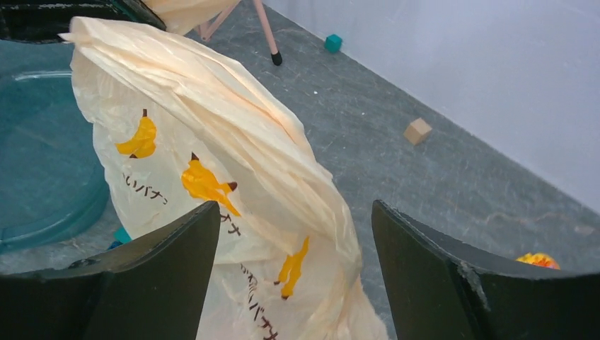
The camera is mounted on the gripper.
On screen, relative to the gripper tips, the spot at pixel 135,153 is higher.
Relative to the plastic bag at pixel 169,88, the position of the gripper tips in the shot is lower.
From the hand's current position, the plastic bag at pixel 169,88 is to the left.
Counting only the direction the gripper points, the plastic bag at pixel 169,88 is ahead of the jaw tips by 3.2 centimetres.
